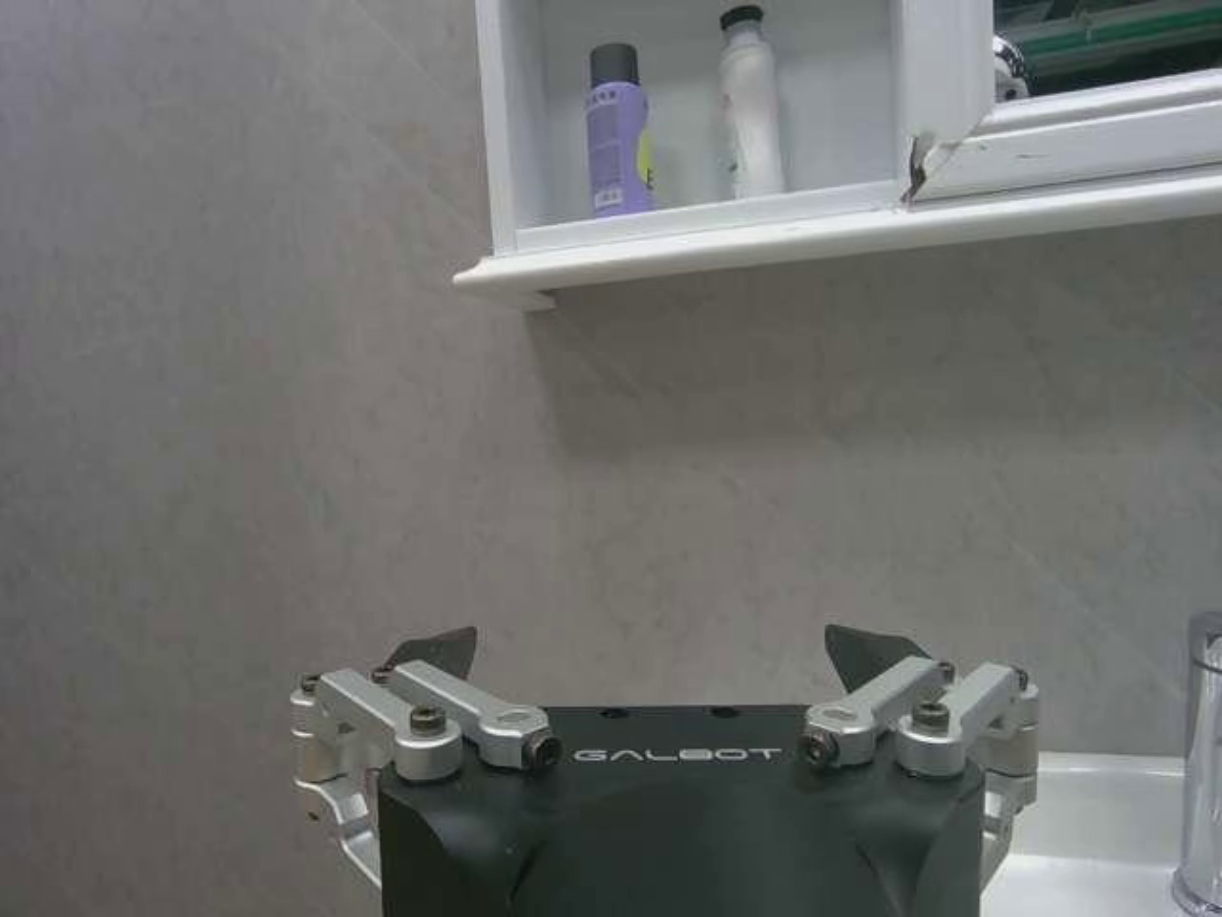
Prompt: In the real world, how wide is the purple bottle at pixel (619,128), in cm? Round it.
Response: 4 cm.

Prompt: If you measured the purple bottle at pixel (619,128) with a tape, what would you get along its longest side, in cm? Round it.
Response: 12 cm.

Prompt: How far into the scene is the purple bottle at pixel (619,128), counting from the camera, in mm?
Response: 498 mm.

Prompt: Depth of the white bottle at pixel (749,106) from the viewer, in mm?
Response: 516 mm.

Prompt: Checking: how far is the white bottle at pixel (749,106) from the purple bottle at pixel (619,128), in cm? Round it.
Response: 9 cm.

